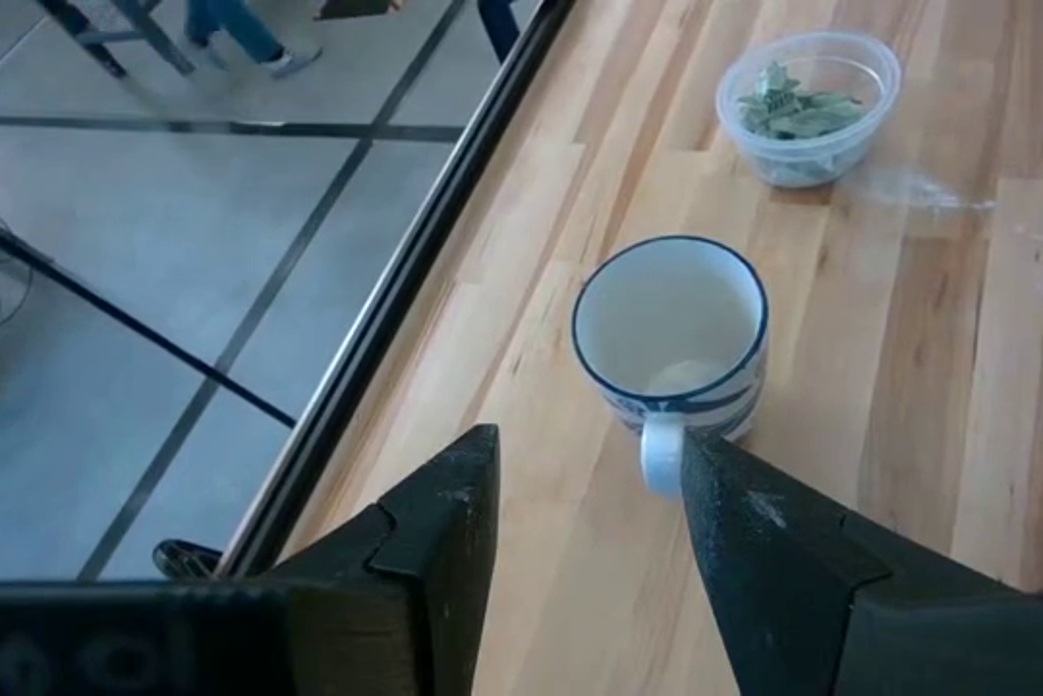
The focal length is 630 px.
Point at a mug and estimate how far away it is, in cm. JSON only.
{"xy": [669, 310], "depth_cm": 33.3}
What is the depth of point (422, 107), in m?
2.142
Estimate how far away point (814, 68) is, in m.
0.420
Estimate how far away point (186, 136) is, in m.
2.592
